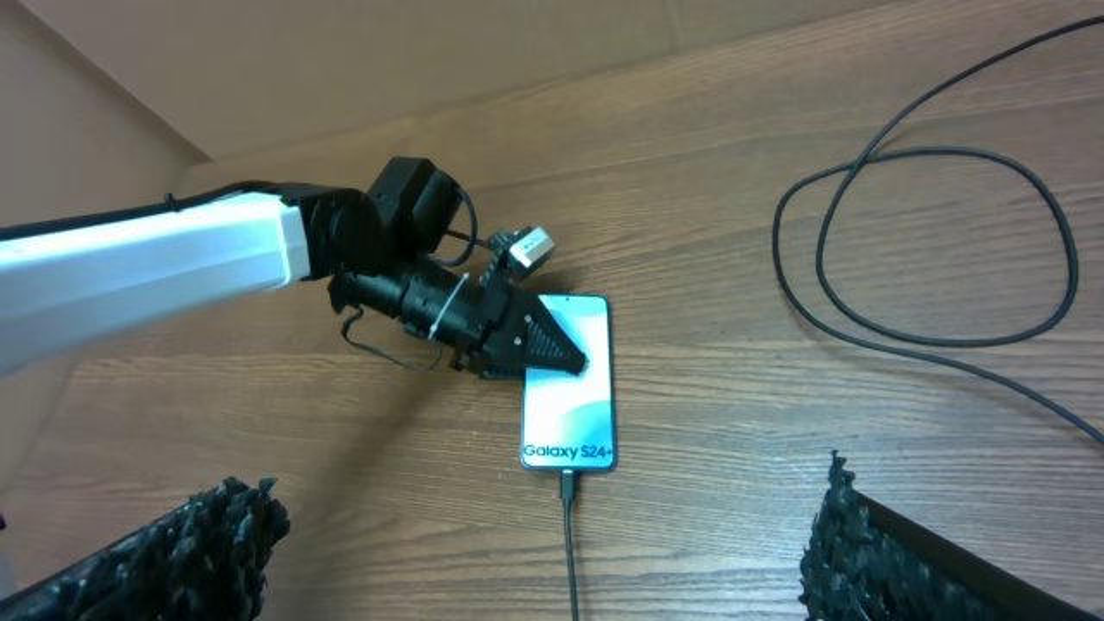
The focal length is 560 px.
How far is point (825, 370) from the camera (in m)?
0.421
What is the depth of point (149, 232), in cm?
30.1
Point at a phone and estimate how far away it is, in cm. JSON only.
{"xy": [570, 430], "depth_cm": 45.7}
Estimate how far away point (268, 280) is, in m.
0.355
